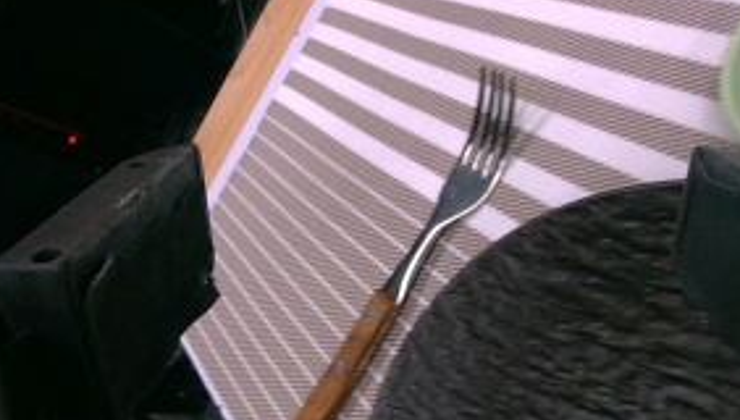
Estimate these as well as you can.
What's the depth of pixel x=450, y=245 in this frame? 24.1 cm from the camera.
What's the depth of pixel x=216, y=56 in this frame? 164.5 cm from the camera.
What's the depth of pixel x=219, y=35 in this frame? 165.7 cm from the camera.
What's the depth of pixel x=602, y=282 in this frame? 17.6 cm from the camera.
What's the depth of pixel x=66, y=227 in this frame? 7.5 cm from the camera.
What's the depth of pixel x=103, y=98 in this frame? 163.8 cm from the camera.
